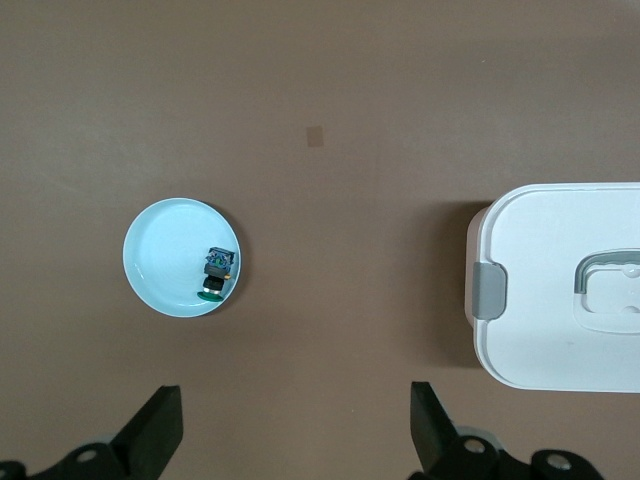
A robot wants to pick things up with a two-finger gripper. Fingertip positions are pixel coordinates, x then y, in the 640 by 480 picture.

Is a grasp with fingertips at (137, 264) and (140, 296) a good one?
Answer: No

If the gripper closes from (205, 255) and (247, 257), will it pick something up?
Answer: Yes

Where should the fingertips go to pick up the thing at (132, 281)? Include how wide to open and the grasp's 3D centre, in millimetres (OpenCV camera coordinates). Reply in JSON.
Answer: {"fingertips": [[198, 265], [252, 253]], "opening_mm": 89, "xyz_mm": [-151, 23, 598]}

